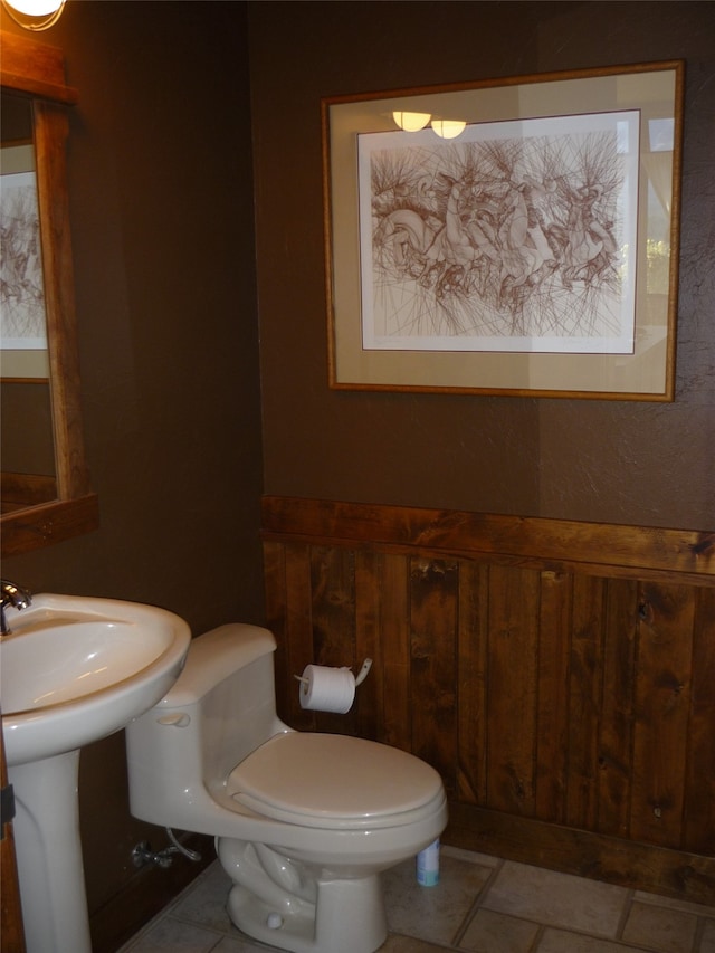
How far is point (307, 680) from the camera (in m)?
2.758
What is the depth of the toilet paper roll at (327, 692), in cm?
261.7
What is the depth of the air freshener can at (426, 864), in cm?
258.4
